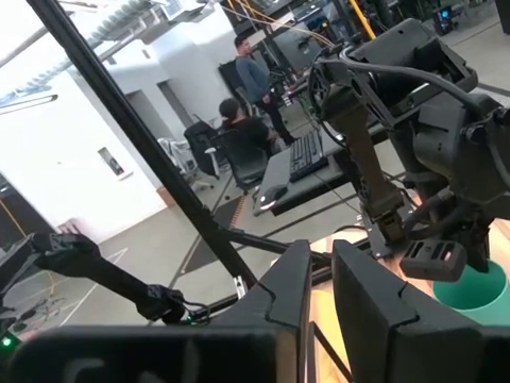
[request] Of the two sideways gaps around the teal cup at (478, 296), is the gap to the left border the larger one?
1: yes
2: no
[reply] 1
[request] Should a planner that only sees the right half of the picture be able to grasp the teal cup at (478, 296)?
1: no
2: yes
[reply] 2
